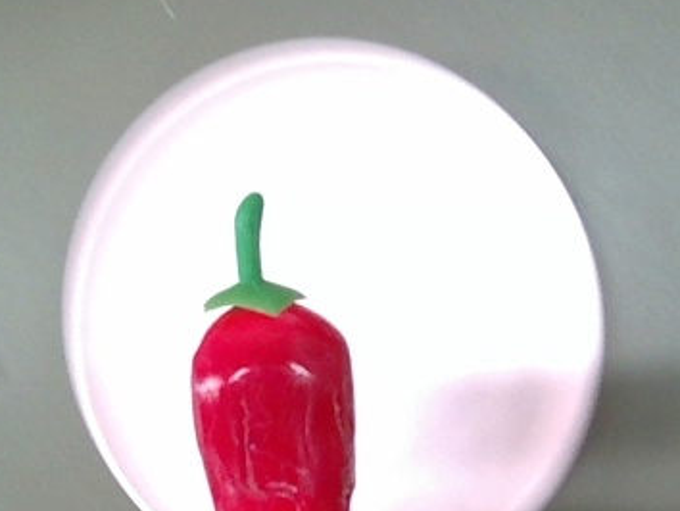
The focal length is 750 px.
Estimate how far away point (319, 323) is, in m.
0.134
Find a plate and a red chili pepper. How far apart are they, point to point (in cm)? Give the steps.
Plate: at (481, 294), depth ≈ 26.1 cm
Red chili pepper: at (271, 431), depth ≈ 13.1 cm
Offset across the image ≈ 6.9 cm
Depth offset = 26.1 − 13.1 = 13.0 cm
Straight-line distance = √(offset across the image² + depth offset²) = √(6.9² + 13.0²) = 14.7 cm
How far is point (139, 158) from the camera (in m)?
0.278
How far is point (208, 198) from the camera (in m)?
0.287
